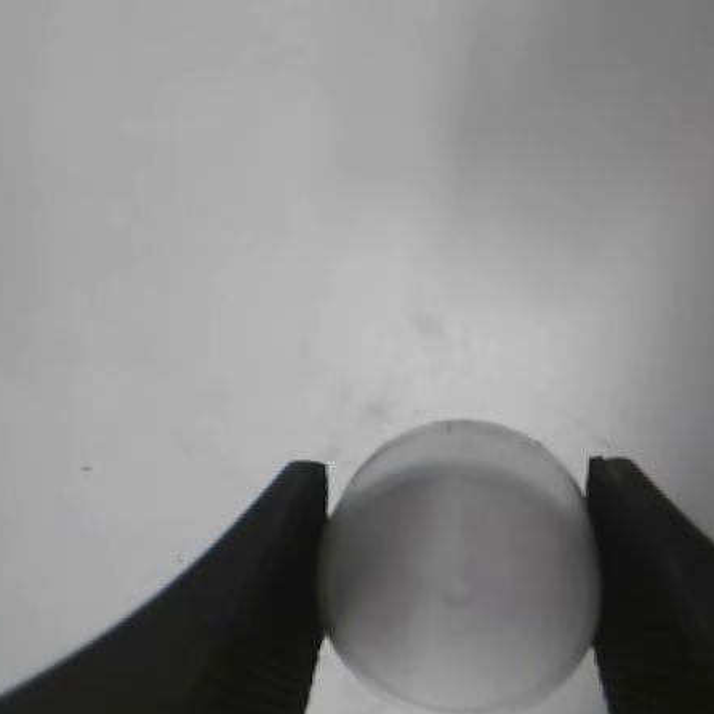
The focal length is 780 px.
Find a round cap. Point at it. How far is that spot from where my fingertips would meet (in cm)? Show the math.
Where the fingertips would meet: pixel (460, 519), depth ≈ 12.1 cm
Round cap: pixel (458, 565), depth ≈ 10.6 cm
Ahead = object depth − fingertip depth = 10.6 − 12.1 = -1.5 cm
Right of the fingertips ≈ 0.0 cm
Down from the fingertips ≈ 0.3 cm
Straight-line distance = √(ahead² + right² + down²) = √((-1.5)² + 0.0² + 0.3²) = 1.5 cm
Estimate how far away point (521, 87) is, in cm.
20.5
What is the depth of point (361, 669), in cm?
11.1
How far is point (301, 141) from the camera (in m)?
0.216
